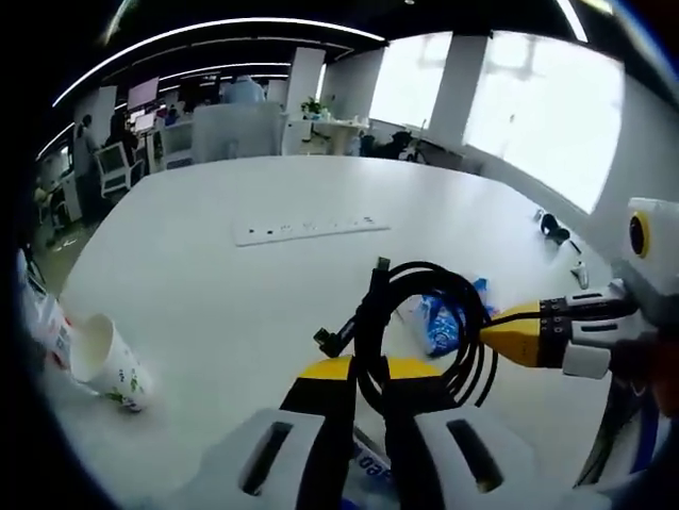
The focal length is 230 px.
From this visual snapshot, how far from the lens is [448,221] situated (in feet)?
1.701

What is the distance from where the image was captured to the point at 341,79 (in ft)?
14.409

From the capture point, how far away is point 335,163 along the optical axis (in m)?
0.800

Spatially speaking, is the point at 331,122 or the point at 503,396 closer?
the point at 503,396

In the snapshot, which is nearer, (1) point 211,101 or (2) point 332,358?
(2) point 332,358

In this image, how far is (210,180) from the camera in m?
0.564

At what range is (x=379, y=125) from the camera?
8.238ft

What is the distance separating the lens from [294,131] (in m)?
2.534

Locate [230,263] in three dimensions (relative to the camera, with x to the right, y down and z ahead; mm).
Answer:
(-161, 12, 305)

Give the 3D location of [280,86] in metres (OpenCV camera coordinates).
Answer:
(-1.563, -4.115, 4.277)

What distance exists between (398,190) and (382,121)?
242.9 centimetres

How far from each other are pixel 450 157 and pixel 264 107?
1891mm

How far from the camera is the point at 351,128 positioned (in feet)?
10.456

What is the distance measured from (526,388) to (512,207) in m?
0.962

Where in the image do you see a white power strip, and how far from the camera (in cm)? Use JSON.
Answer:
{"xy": [310, 226], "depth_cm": 41.0}

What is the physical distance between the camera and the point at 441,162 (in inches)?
83.98

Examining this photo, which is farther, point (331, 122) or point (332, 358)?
point (331, 122)

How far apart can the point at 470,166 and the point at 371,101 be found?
8.886 feet

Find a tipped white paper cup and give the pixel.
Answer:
(108, 362)
